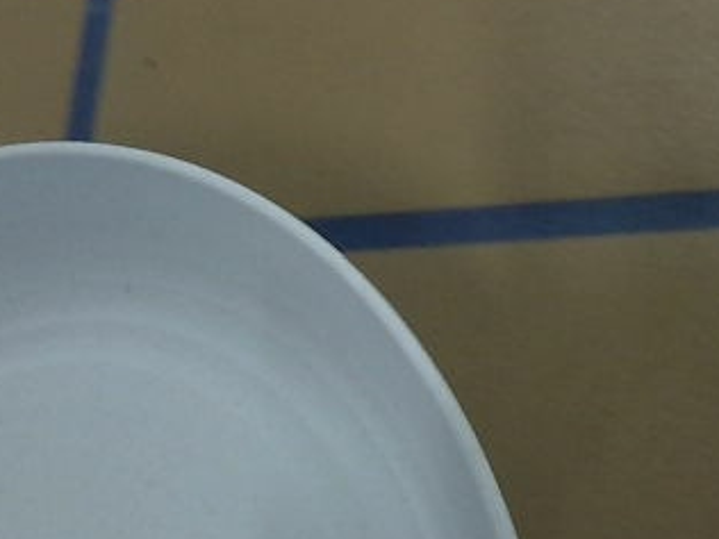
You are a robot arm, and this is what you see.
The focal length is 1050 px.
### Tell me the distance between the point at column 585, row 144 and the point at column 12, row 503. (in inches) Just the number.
6.1

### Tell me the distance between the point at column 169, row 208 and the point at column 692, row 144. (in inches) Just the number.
5.0

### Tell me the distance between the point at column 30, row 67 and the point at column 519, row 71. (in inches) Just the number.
6.1

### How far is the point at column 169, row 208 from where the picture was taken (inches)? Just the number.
8.3

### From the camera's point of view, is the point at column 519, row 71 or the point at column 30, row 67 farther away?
point at column 30, row 67

